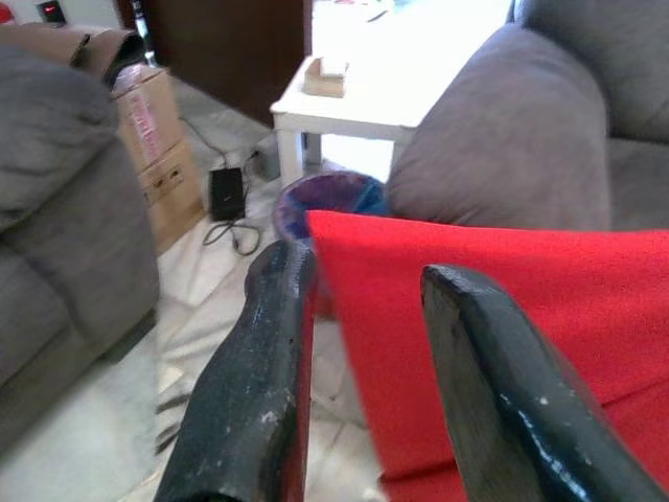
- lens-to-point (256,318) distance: 6.8 cm
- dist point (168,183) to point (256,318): 106.3 cm
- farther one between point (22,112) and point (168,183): point (168,183)
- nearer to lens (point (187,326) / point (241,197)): point (187,326)
